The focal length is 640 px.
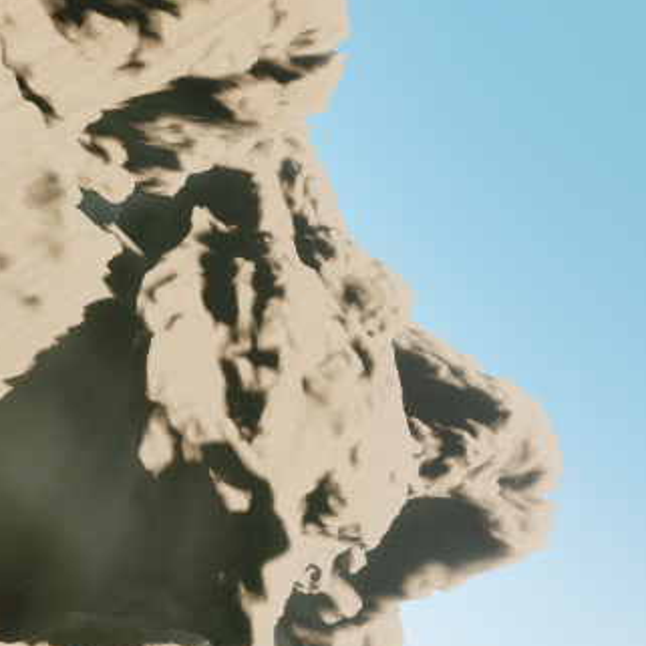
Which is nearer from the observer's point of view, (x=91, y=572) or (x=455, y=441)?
(x=91, y=572)

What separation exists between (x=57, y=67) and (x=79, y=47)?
1974 millimetres

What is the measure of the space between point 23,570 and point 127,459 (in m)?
7.73

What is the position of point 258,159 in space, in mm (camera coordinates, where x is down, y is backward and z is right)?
(-15773, -60289, -6279)

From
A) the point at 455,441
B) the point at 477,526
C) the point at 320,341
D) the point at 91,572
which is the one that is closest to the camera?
the point at 91,572

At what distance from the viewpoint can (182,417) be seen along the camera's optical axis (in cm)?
3591

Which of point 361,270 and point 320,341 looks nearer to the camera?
point 320,341

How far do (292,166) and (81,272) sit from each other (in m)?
34.6

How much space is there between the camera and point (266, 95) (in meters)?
39.2

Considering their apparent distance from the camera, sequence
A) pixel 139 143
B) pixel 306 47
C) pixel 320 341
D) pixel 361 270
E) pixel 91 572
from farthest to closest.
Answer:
pixel 361 270 → pixel 320 341 → pixel 139 143 → pixel 306 47 → pixel 91 572

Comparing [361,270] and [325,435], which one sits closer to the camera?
[325,435]

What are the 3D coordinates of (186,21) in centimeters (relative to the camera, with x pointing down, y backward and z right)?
(-1588, -3163, -713)

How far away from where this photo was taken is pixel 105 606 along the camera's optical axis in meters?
36.6

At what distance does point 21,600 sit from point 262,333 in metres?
21.4

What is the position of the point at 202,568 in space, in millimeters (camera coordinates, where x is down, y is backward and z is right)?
(12535, -34202, -6453)

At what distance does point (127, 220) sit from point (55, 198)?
25.9 m

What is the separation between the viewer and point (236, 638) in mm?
34635

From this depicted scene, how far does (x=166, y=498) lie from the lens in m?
35.1

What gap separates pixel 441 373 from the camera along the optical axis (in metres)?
69.7

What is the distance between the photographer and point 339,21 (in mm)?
38836

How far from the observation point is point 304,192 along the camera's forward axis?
6333 centimetres

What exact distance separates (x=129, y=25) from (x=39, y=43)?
5.05 m

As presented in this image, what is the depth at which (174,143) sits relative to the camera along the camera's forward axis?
1713 inches
